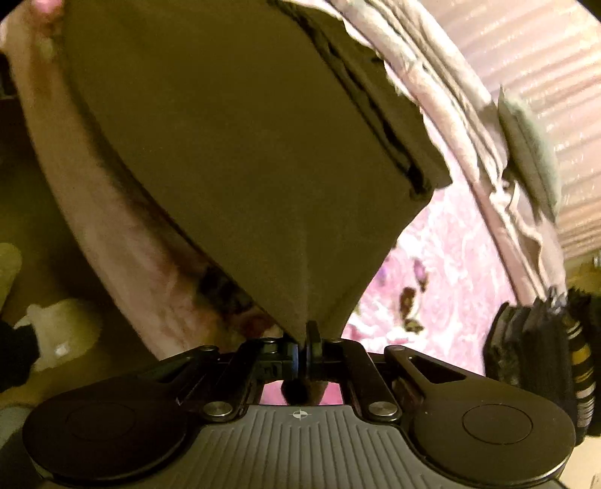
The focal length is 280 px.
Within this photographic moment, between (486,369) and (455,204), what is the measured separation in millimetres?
326

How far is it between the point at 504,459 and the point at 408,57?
30.92 inches

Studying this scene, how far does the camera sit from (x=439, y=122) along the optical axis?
0.58m

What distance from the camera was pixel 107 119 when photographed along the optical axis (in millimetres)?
127

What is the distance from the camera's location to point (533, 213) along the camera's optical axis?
573mm

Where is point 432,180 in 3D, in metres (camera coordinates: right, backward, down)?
(0.201, -0.393, -0.125)

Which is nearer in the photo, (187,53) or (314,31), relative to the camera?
(187,53)

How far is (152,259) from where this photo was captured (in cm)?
15.6

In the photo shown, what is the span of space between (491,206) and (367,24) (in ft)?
1.91

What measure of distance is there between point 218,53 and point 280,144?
0.352ft

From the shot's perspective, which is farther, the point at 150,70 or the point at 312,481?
the point at 150,70

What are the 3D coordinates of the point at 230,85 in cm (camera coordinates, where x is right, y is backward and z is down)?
(-6.0, -19.1, -14.3)

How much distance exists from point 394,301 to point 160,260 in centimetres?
23.0

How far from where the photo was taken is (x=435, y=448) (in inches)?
1.62

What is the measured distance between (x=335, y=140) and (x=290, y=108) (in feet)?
0.18

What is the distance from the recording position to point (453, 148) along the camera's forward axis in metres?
0.59

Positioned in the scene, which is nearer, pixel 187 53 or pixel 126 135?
pixel 126 135

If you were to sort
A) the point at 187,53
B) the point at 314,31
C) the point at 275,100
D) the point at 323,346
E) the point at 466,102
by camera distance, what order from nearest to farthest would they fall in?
the point at 323,346, the point at 187,53, the point at 275,100, the point at 314,31, the point at 466,102

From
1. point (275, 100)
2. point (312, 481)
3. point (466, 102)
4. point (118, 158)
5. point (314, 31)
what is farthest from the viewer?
point (466, 102)

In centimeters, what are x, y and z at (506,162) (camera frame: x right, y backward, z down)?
(51.9, -54.8, -25.3)

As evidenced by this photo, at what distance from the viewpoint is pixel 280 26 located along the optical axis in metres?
0.26

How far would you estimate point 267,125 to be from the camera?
21.4 centimetres

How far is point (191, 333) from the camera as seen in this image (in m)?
0.16
